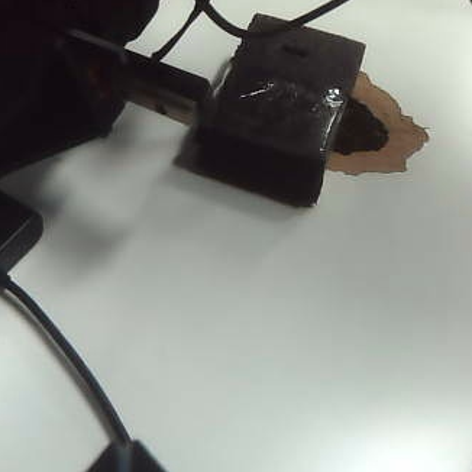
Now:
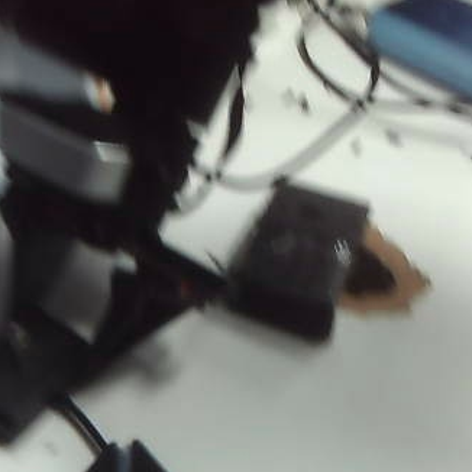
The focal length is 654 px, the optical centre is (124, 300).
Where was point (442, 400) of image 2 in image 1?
[443, 266]
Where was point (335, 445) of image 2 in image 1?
[323, 321]
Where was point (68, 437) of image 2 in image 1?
[12, 325]
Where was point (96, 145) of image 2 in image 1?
out of view
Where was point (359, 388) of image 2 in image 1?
[350, 256]
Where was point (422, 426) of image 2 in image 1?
[421, 296]
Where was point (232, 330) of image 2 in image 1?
[201, 195]
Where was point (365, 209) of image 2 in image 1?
[356, 48]
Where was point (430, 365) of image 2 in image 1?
[430, 228]
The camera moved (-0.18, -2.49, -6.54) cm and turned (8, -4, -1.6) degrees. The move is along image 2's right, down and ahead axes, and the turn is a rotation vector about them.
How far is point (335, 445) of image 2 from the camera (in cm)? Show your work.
Match in image 1: (323, 321)
Lens distortion: small
With the camera's turn undone = (323, 321) rotated by (-8, 4, 1.6) degrees = (376, 422)
Disparity in x = 376 - 335 = 41 px
Pixels from centre = 376 - 124 = 252 px
Depth = (focal length * move right - pixels from centre * move ahead) / disparity = (654 * (-0.18) - 252 * (-6.54)) / 41 = (-117.72 - (-1648.08)) / 41 = 1530.36 / 41 = 37.3 cm
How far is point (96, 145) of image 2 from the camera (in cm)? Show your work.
Match in image 1: out of view, so can't triangulate
Estimated depth ≈ 30.4 cm
